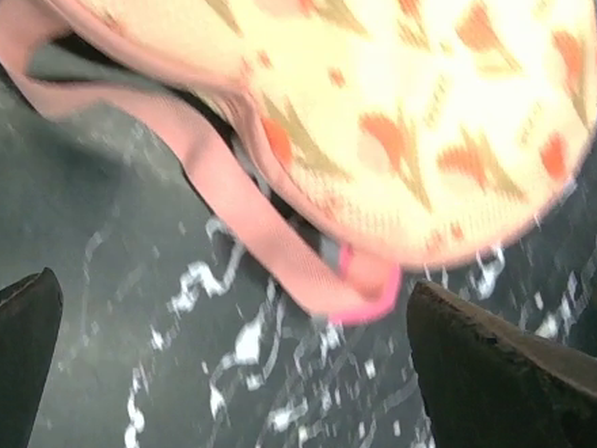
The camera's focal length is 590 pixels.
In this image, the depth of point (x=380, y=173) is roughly 237 mm.
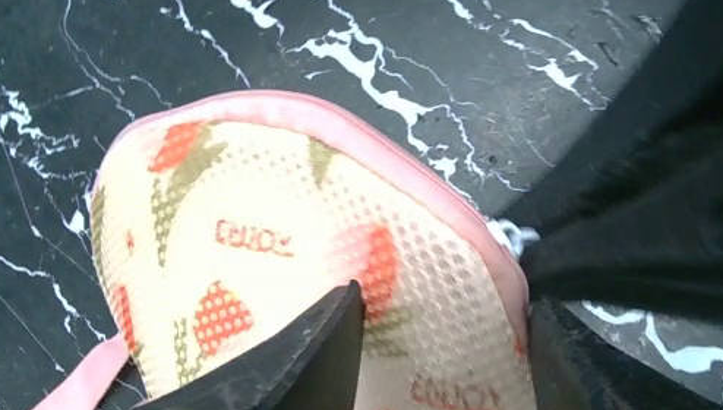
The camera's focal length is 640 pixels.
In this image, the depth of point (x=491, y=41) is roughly 283 mm.
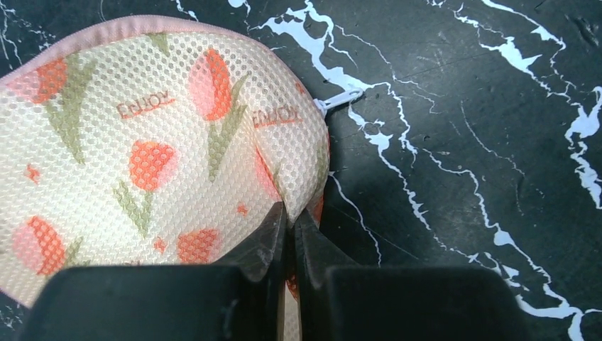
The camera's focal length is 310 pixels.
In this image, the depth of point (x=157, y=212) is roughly 152 mm.
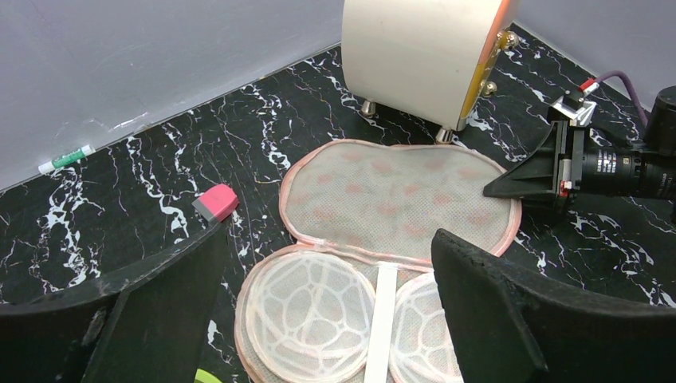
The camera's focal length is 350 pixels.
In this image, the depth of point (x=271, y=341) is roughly 370 mm.
